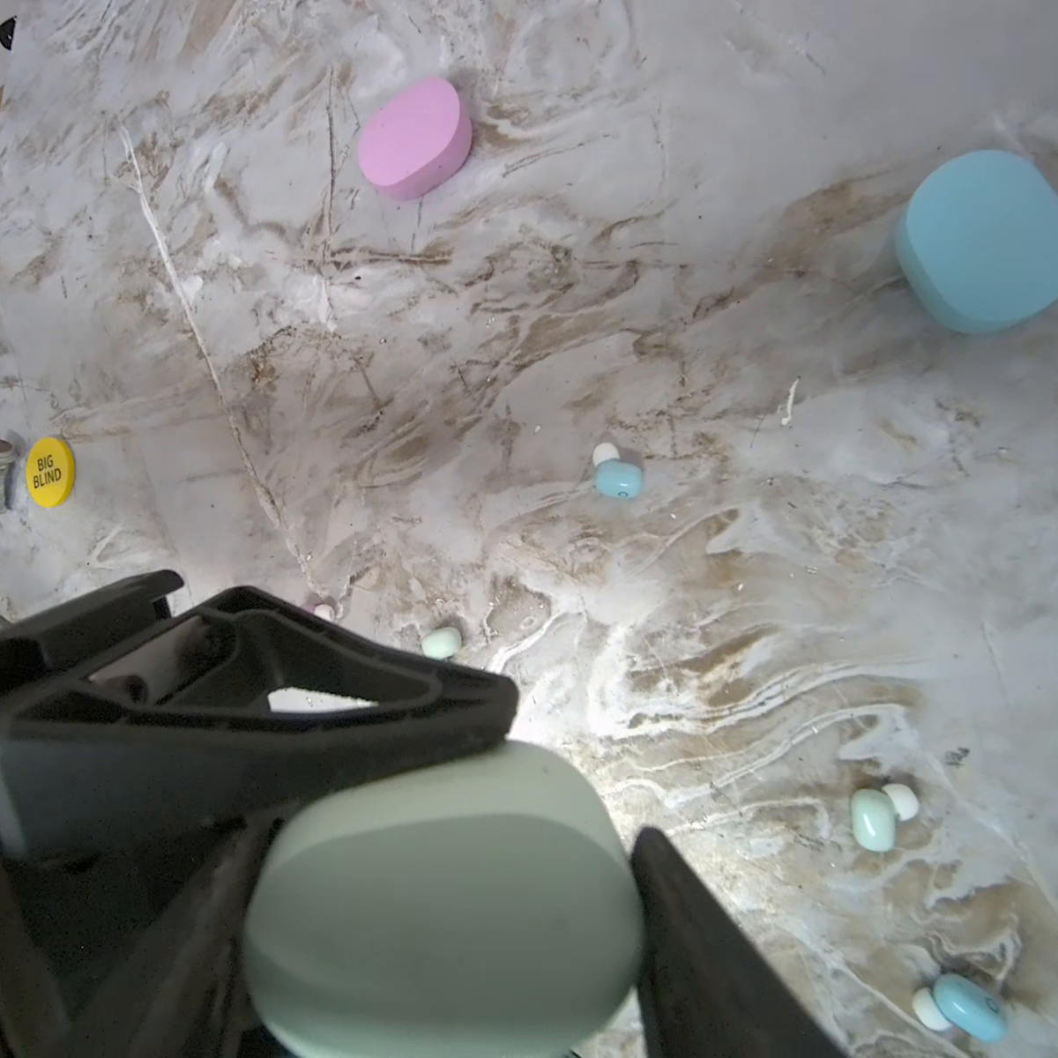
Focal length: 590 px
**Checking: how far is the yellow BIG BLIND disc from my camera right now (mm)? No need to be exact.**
That's 449 millimeters.

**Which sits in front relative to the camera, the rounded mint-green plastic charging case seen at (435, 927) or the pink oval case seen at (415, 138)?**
Going with the rounded mint-green plastic charging case.

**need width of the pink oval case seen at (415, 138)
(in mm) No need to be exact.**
Something like 59 millimeters.

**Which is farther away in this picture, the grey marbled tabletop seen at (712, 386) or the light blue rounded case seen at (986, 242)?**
Farther: the grey marbled tabletop

